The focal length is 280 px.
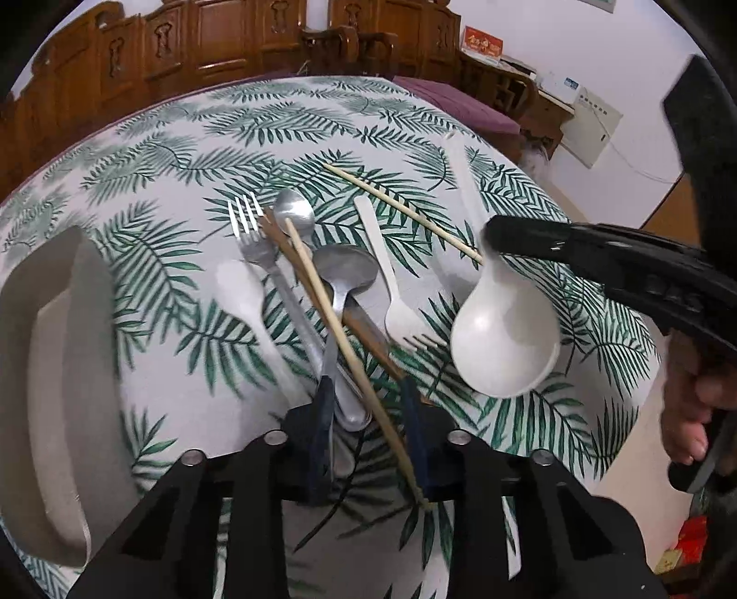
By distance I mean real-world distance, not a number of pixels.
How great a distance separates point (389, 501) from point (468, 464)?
8.1 cm

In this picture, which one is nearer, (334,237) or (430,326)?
(430,326)

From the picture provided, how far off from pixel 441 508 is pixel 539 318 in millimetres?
111

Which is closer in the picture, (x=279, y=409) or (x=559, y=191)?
(x=279, y=409)

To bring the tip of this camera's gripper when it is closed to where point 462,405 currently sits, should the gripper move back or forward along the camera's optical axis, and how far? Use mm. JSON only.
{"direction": "forward", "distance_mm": 22}

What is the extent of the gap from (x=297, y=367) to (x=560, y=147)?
6.164 feet

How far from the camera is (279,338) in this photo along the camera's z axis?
156 mm

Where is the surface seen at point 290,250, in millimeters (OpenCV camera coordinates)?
(-52, -42, 182)

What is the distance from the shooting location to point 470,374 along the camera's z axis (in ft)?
0.442

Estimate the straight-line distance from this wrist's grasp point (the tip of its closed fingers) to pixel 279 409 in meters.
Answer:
0.048

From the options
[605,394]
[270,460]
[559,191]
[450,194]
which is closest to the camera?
[270,460]

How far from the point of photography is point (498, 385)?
130 mm

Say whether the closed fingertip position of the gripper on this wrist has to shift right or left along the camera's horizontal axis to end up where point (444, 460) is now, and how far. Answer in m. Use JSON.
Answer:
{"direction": "right", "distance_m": 0.022}

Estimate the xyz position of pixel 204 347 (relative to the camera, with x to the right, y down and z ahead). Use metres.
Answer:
(-0.096, 0.020, 0.145)

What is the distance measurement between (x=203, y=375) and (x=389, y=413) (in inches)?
4.12

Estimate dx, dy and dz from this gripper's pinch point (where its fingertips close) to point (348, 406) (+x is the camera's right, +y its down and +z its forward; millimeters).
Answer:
(-10, 14, 12)

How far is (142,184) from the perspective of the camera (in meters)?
0.211

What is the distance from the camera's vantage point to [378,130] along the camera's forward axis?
1.049ft

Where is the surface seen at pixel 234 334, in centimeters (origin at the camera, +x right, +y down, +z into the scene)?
(-7.8, 1.2, 15.2)

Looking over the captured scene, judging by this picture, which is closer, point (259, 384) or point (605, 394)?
point (259, 384)

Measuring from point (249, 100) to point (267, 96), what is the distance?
0.109 ft

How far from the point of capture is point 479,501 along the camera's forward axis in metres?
0.051

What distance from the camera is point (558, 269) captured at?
0.235 metres

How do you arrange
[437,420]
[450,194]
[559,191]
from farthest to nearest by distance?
[559,191] → [450,194] → [437,420]

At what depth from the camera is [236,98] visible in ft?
1.165

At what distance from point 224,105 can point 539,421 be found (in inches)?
22.88

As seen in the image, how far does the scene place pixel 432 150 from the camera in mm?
313
